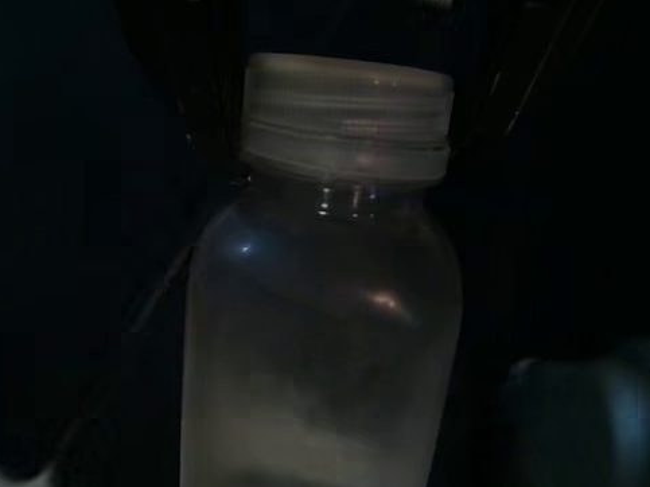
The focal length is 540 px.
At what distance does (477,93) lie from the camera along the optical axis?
84 millimetres

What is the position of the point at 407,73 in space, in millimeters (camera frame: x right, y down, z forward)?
(12, -26, 81)

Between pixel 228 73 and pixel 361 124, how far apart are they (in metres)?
0.022

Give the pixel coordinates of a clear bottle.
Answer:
[320,347]

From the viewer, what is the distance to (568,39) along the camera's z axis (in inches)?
2.97

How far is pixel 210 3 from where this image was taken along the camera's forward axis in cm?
6.8

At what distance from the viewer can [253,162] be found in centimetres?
9.0

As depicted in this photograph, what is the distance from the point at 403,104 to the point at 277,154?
21 millimetres

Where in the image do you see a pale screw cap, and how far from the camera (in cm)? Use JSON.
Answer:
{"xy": [347, 119], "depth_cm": 8.2}

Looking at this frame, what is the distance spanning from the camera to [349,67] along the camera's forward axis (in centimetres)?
8.1

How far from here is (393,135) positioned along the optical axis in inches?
3.27

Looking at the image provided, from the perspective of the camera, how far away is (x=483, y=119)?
86mm

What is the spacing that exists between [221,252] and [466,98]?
5.0 centimetres

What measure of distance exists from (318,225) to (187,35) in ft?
0.118

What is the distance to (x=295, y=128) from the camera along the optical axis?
0.277 feet

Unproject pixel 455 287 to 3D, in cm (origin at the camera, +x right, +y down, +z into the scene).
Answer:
(2.5, 0.8, 10.7)
